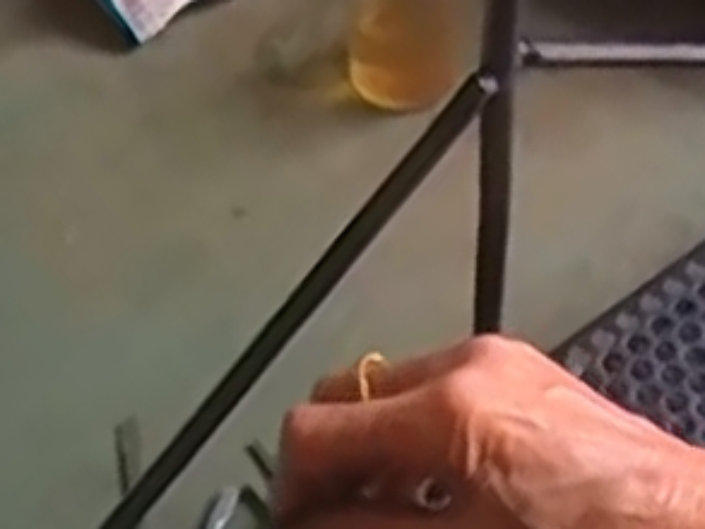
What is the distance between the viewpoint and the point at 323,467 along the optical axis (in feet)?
1.27

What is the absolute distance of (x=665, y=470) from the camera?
0.38 metres

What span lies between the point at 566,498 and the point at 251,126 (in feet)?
1.16

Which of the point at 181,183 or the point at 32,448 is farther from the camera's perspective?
the point at 181,183

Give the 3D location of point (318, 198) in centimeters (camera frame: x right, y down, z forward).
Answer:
(-1.5, -3.0, 64.5)

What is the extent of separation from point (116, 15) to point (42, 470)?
25.0cm

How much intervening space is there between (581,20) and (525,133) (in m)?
0.12

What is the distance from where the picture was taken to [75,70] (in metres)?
0.69

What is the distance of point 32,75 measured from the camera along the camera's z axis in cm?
69.5

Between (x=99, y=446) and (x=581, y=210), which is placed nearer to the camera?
(x=99, y=446)

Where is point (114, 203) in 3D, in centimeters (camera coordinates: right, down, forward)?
(-10.7, -2.7, 64.1)

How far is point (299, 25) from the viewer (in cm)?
71.9

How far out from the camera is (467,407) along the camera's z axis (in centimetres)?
37.2

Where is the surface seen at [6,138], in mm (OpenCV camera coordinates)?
(-163, -59, 673)

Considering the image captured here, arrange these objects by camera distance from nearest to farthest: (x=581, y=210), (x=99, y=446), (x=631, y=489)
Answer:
(x=631, y=489), (x=99, y=446), (x=581, y=210)

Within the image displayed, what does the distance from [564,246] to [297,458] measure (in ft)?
0.87

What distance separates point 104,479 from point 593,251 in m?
0.23

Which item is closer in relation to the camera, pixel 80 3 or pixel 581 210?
pixel 581 210

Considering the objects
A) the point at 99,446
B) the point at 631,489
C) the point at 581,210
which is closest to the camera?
the point at 631,489

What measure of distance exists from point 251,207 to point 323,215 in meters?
0.03

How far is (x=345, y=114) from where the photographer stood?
0.68 m

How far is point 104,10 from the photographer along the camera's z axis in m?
0.71

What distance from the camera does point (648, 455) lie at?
376 millimetres
